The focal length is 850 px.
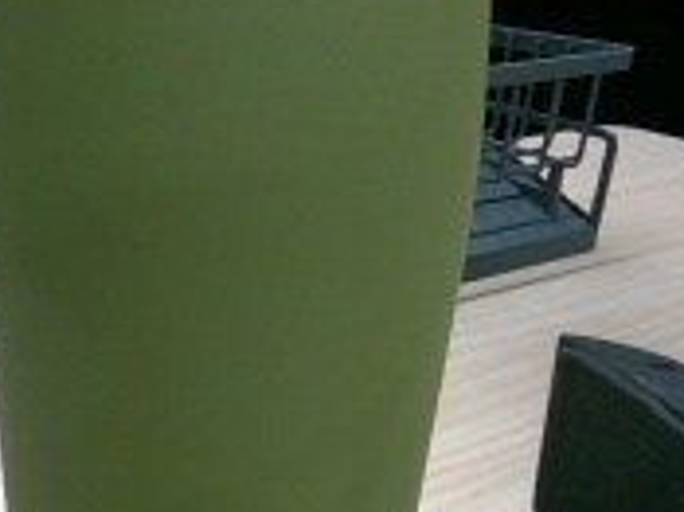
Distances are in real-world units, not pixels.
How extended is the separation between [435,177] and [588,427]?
0.033 metres

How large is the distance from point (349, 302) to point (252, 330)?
0.040 ft

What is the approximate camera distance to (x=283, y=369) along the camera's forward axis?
0.103 metres

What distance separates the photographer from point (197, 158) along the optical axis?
0.301 feet

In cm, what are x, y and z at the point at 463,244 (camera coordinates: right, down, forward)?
(1.5, -0.1, 11.9)

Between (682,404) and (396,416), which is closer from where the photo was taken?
(682,404)

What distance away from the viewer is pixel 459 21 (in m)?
0.102

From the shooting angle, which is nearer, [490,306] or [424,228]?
[424,228]

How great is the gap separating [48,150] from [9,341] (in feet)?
0.096

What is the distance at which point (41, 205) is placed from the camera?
0.095m

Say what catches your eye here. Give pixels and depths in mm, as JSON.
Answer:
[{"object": "green bottle", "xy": [228, 302], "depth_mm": 98}]

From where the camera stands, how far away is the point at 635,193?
62.8cm

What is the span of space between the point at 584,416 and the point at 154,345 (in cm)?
4.8

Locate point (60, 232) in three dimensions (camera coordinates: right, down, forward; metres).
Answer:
(-0.033, -0.003, 0.095)

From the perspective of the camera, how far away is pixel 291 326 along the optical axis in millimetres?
101

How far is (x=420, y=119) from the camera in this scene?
0.101 m

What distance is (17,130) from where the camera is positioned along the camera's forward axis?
94 millimetres
